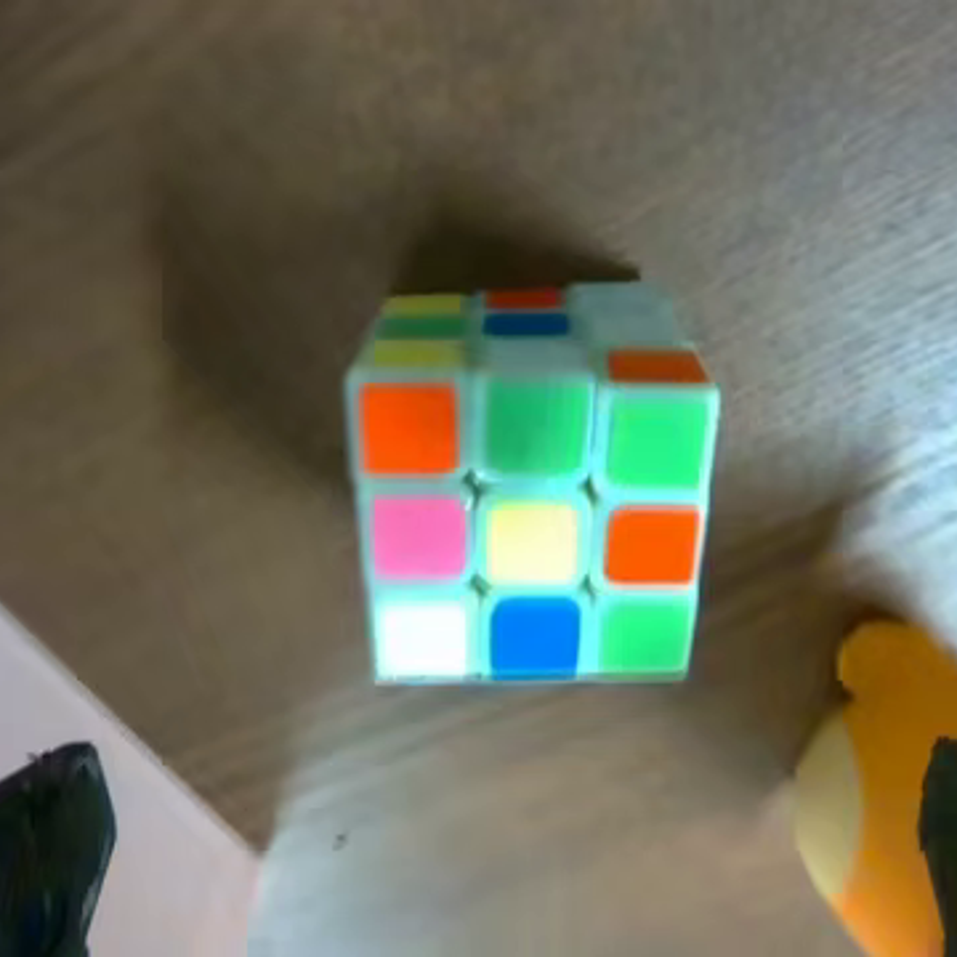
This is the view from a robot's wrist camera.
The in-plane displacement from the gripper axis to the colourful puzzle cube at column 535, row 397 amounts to 1cm to the right and 3cm up.
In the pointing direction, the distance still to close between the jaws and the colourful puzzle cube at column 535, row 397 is 5cm.
